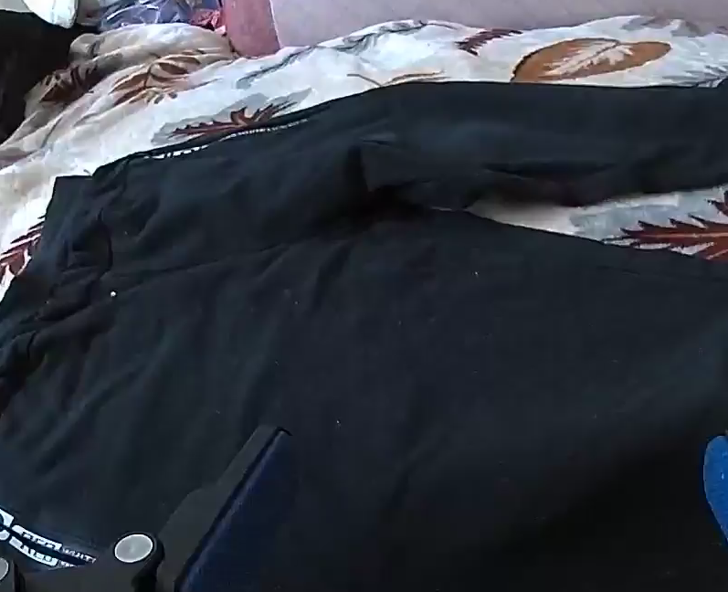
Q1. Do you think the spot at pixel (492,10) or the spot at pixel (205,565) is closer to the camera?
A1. The spot at pixel (205,565).

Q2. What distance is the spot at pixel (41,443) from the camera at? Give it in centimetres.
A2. It's 21.2 cm away.

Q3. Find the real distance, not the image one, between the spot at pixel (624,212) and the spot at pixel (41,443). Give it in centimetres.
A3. Estimated: 30.2 cm.

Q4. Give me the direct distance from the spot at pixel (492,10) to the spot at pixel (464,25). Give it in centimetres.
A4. Roughly 3.8 cm.

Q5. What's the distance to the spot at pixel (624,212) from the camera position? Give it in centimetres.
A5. It's roughly 26.3 cm from the lens.

